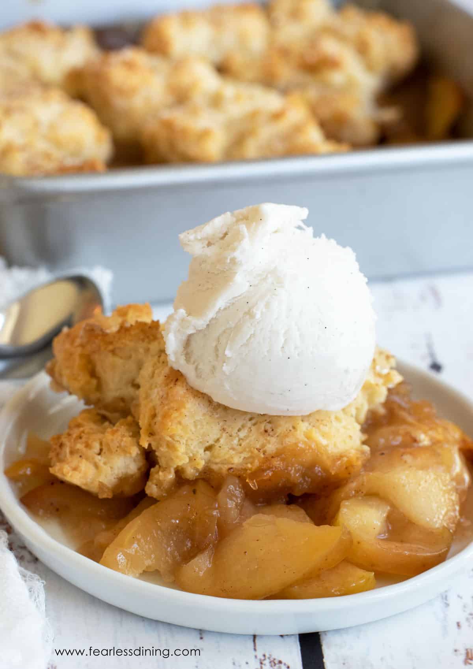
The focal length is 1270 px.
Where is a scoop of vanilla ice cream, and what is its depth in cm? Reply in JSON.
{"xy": [270, 314], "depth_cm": 35.3}
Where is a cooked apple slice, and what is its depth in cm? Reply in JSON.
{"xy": [260, 558], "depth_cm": 33.9}
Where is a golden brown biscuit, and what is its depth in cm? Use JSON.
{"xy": [252, 435], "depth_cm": 36.7}
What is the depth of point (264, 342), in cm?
35.3
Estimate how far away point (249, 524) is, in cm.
34.8
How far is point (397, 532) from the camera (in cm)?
35.7
